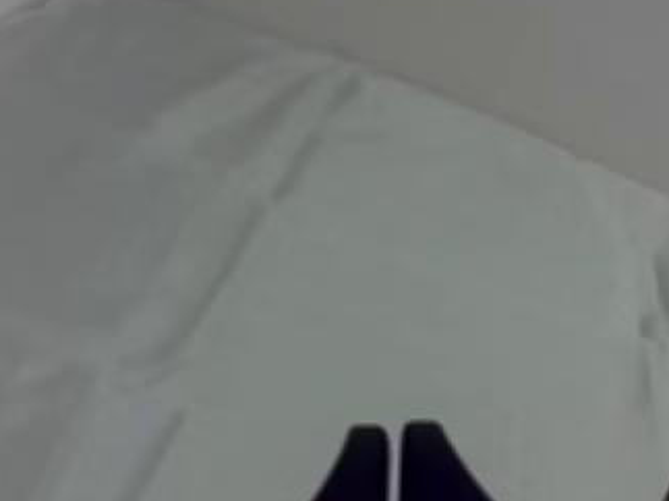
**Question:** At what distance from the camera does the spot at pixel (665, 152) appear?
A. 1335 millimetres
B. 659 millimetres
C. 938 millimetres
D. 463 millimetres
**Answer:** B

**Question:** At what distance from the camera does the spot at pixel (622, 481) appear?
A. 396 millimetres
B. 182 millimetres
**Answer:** A

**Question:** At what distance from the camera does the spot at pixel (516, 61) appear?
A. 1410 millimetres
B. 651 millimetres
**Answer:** B

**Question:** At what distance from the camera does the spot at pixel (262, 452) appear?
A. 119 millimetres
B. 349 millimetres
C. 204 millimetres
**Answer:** B

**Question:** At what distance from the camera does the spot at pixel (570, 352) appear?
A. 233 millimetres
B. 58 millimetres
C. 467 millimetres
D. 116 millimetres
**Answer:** C

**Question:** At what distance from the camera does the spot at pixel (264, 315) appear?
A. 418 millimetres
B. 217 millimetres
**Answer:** A

